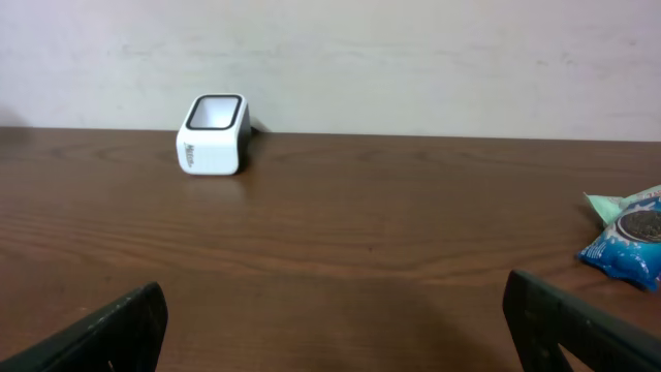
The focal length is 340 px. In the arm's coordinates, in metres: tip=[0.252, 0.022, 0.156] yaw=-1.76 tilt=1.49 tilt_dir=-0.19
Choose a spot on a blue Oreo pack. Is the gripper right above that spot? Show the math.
Blue Oreo pack: pixel (623, 252)
Going straight down, the gripper lands: below the image
Gap right in the image ~ 0.274 m
Gap up in the image ~ 0.176 m
Image right, in the arm's axes = (cos(yaw), sin(yaw)) = (cos(-1.76), sin(-1.76)) = (-0.188, -0.982)
Image up, in the arm's axes = (-sin(yaw), cos(yaw)) = (0.982, -0.188)
Move = gap right * image right + gap up * image up = 0.274 * (-0.188, -0.982) + 0.176 * (0.982, -0.188) = (0.121, -0.302) m
New position = tip + move = (0.252, 0.022) + (0.121, -0.302) = (0.373, -0.280) m
Distance to move = sqrt(0.121**2 + (-0.302)**2) = 0.325 m
Lined up (within 0.02 m)? 0.325 >= 0.02, so no
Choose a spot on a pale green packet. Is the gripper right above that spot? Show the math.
Pale green packet: pixel (609, 206)
Going straight down, the gripper lands: below the image
Gap right in the image ~ 0.315 m
Gap up in the image ~ 0.251 m
Image right, in the arm's axes = (cos(yaw), sin(yaw)) = (cos(-1.76), sin(-1.76)) = (-0.188, -0.982)
Image up, in the arm's axes = (-sin(yaw), cos(yaw)) = (0.982, -0.188)
Move = gap right * image right + gap up * image up = 0.315 * (-0.188, -0.982) + 0.251 * (0.982, -0.188) = (0.187, -0.357) m
New position = tip + move = (0.252, 0.022) + (0.187, -0.357) = (0.439, -0.335) m
Distance to move = sqrt(0.187**2 + (-0.357)**2) = 0.403 m
Lined up (within 0.02 m)? 0.403 >= 0.02, so no
